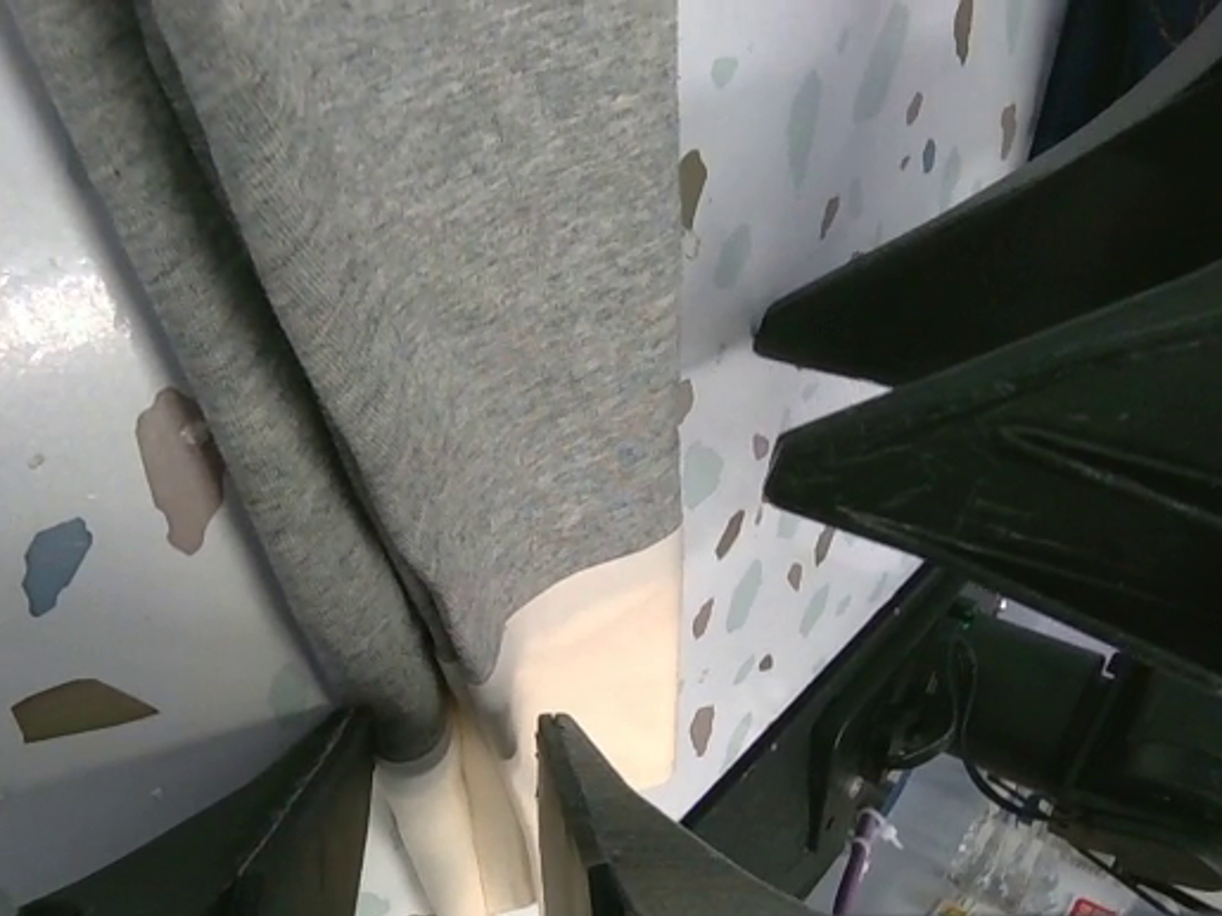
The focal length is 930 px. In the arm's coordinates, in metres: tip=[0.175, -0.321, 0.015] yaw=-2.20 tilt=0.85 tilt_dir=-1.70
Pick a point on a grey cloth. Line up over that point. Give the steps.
Grey cloth: pixel (392, 212)
Where the gripper would land: (427, 716)
Error right in the image ≈ -0.006 m
Error up in the image ≈ 0.077 m
Image right, in the arm's axes = (cos(yaw), sin(yaw)) = (cos(-2.20), sin(-2.20)) = (-0.589, -0.808)
Image up, in the arm's axes = (-sin(yaw), cos(yaw)) = (0.808, -0.589)
Move = error right * image right + error up * image up = -0.006 * (-0.589, -0.808) + 0.077 * (0.808, -0.589) = (0.066, -0.041) m
Target = tip + move = (0.175, -0.321) + (0.066, -0.041) = (0.241, -0.362) m
Distance to move = sqrt(0.066^2 + (-0.041)^2) = 0.078 m
Lined up already (within 0.02 m)? 0.078 >= 0.02, so no
